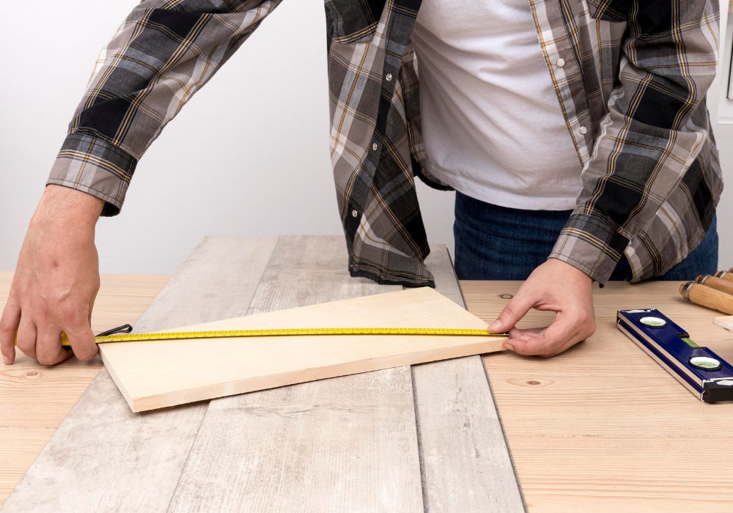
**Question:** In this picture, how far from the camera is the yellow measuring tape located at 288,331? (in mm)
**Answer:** 1179 mm.

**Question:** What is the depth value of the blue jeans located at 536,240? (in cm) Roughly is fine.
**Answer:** 153 cm.

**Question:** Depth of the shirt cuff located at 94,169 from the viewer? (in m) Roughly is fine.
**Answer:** 1.16 m.

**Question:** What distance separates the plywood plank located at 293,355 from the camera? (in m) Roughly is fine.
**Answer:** 1.12 m.

